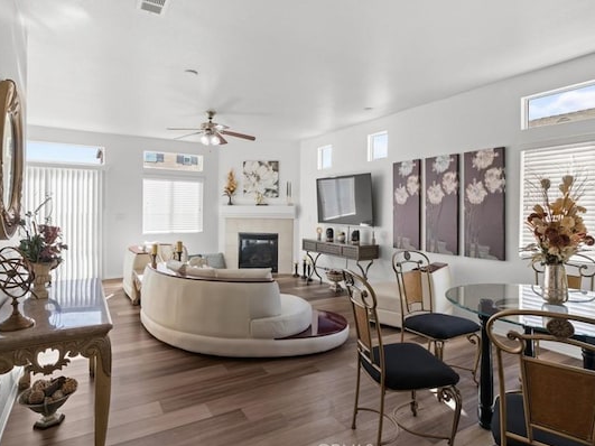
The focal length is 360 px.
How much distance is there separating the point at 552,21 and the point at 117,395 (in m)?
4.39

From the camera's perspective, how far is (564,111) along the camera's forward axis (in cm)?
356

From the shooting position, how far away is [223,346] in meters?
3.28

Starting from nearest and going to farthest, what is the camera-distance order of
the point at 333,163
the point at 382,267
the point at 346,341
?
the point at 346,341
the point at 382,267
the point at 333,163

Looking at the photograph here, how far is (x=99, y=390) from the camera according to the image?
6.07 feet

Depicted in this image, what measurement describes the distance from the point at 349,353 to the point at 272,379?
90cm

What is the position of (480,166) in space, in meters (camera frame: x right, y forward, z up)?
(2.14, 4.18, 0.66)

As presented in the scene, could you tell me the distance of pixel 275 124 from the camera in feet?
20.5

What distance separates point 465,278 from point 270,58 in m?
3.39

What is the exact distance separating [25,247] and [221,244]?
5.76 m

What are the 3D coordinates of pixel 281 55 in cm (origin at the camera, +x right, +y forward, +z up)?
(-15, 346, 162)

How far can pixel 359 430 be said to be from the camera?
7.36 ft

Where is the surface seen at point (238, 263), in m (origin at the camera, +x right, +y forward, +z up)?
(-1.30, 7.84, -0.89)

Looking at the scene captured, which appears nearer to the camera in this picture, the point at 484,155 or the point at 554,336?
the point at 554,336

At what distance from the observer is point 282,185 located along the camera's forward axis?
309 inches

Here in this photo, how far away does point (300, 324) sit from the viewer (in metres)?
3.57

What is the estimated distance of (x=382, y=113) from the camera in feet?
17.8

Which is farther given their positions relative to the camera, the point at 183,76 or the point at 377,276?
the point at 377,276

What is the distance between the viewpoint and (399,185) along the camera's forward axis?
17.3ft

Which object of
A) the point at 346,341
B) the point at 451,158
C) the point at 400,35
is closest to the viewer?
the point at 400,35

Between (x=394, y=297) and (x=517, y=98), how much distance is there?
2580 mm

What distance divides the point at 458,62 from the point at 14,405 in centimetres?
473

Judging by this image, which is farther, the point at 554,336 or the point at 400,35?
the point at 400,35
